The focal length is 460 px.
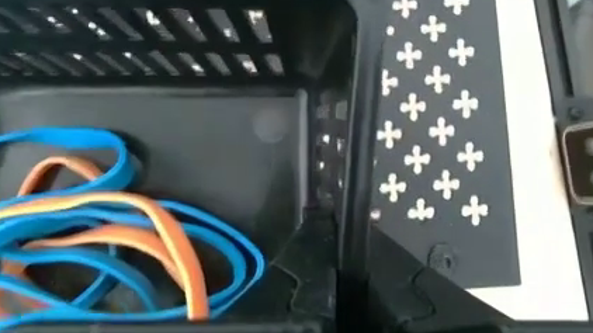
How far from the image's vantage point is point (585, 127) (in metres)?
0.247

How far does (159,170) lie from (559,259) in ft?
0.766

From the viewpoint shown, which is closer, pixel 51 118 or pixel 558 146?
pixel 51 118

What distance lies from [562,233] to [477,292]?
0.061 meters

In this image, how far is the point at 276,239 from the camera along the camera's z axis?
16.5cm

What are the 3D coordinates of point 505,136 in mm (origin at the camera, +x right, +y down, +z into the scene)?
(125, -18, 271)

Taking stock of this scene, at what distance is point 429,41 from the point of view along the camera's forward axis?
0.275 meters

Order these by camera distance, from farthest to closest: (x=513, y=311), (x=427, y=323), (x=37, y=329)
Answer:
1. (x=513, y=311)
2. (x=427, y=323)
3. (x=37, y=329)

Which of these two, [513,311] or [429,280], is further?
[513,311]

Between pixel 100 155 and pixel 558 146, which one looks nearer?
pixel 100 155

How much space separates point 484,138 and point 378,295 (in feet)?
0.751

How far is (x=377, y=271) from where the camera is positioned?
0.245ft

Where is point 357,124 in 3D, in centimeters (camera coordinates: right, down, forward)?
(1.0, -0.7, 7.3)

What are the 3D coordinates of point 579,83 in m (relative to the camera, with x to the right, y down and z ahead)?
(0.171, -0.050, 0.272)

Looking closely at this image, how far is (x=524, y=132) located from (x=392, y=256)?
0.746 ft

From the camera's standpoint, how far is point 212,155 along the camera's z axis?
163mm

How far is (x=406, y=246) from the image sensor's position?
0.883 ft

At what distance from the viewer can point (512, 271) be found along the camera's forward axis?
0.876 feet

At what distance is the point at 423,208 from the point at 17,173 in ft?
0.679

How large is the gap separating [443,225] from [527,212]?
50mm

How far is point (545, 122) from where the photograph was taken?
0.886ft

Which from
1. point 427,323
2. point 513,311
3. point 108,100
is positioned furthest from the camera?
point 513,311

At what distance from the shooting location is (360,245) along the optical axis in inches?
3.09
